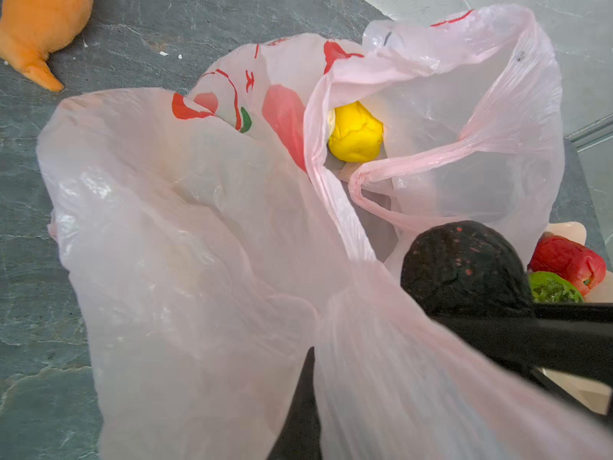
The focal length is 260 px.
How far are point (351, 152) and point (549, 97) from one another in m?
0.163

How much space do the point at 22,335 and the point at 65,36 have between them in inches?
8.18

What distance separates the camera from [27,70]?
0.205 meters

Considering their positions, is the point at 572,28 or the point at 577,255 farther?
the point at 572,28

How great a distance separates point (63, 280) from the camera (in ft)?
0.621

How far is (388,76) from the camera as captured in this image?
0.125 meters

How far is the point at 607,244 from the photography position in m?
0.543

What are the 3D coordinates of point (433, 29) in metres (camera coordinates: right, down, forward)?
(0.067, -0.100, 0.128)

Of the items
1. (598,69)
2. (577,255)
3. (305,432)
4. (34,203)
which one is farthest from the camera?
(598,69)

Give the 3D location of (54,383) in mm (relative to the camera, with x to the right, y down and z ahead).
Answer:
(-155, 88, 176)

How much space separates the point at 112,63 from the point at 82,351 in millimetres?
222

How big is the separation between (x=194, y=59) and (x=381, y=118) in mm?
200

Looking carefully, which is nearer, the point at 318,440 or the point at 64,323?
the point at 318,440

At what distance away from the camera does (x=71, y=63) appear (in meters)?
0.226

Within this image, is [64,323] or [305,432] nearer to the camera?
[305,432]

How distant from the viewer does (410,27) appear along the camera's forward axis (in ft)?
0.422

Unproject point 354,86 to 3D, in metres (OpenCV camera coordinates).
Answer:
(0.025, -0.068, 0.126)

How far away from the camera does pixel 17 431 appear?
166 millimetres

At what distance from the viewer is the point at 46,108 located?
212mm

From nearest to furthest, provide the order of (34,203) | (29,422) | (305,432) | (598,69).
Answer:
(305,432) < (29,422) < (34,203) < (598,69)

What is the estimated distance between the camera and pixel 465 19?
0.413ft

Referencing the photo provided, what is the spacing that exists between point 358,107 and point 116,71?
22.3 cm

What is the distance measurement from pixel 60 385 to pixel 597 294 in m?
0.547
